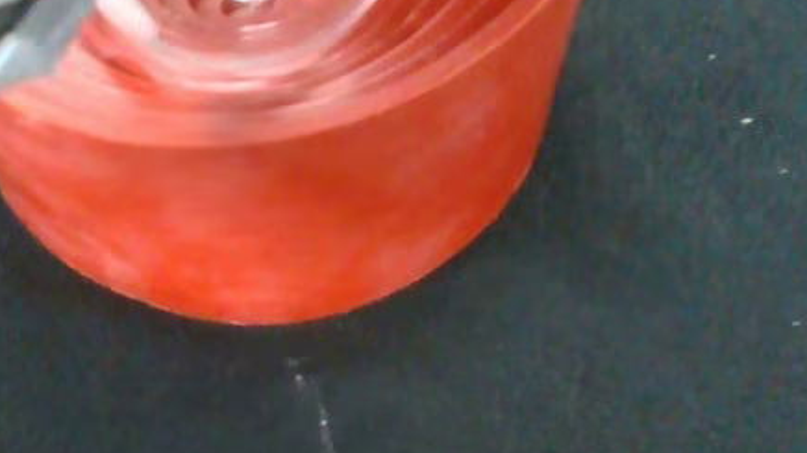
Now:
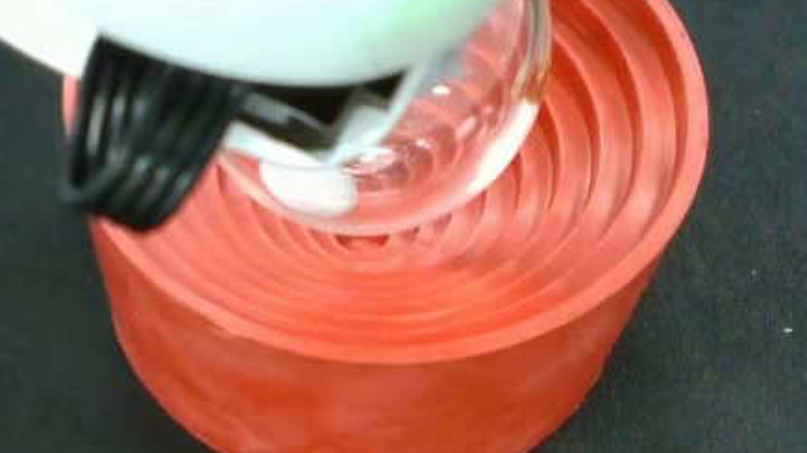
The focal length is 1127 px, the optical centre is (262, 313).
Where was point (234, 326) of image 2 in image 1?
[36, 111]
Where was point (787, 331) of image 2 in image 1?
[744, 122]
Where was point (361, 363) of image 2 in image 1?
[178, 148]
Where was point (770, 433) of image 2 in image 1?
[715, 238]
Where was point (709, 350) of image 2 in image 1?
[651, 147]
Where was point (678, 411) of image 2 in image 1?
[609, 217]
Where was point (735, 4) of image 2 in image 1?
out of view
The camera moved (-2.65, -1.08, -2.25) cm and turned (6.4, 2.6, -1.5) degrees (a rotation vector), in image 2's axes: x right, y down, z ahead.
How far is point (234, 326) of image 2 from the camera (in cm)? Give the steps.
Match in image 1: (36, 111)
Lens distortion: small
With the camera's turn undone = (36, 111) rotated by (-6.4, -2.6, 1.5) degrees = (-10, 231)
Disparity in x = -10 − 234 = -244 px
Pixels from centre = -10 − 262 = -272 px
Depth = (focal length × move right − pixels from centre × move ahead) ÷ disparity = (1127 × (-2.65) − (-272) × (-2.25)) ÷ (-244) = (-2986.55 − 612) ÷ (-244) = -3598.55 ÷ (-244) = 14.7 cm
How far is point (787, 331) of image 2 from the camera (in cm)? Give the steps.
Match in image 1: (744, 122)
Lens distortion: small
With the camera's turn undone = (744, 122) rotated by (-6.4, -2.6, 1.5) degrees = (682, 263)
Disparity in x = 682 − 787 = -105 px
Pixels from centre = 682 − 262 = 420 px
Depth = (focal length × move right − pixels from centre × move ahead) ÷ disparity = (1127 × (-2.65) − 420 × (-2.25)) ÷ (-105) = (-2986.55 − (-945)) ÷ (-105) = -2041.55 ÷ (-105) = 19.4 cm
